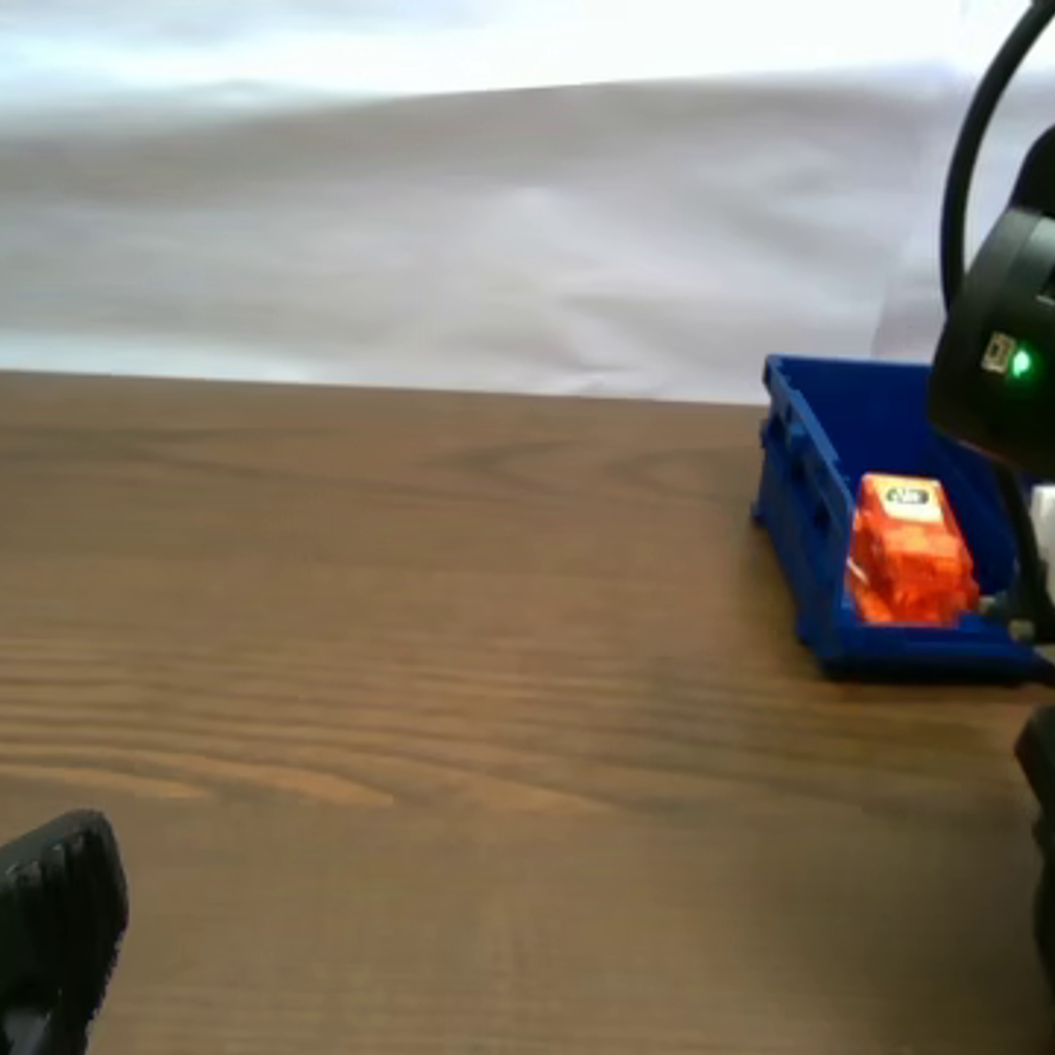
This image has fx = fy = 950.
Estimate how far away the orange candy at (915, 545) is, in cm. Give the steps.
Real size ≈ 6.6 cm
Opposite edges: (909, 625), (921, 479)
Size in pixels = √((921 − 909)² + (625 − 479)²) = 146 px
Distance = focal length × real size ÷ size in pixels = 950 × 6.6 ÷ 146 = 42.9 cm
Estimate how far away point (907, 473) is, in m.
0.507
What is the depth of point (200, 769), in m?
0.340
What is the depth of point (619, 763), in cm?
35.3
